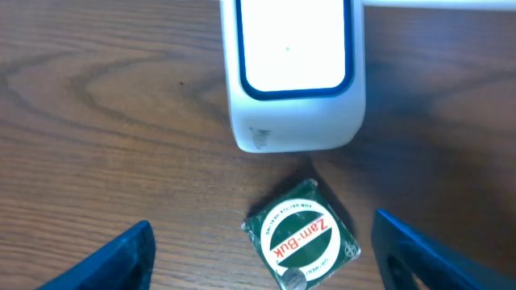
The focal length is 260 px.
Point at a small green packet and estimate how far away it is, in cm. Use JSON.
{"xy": [305, 245], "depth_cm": 18.2}
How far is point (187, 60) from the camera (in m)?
0.246
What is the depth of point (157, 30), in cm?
25.5
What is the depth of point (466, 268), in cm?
5.7
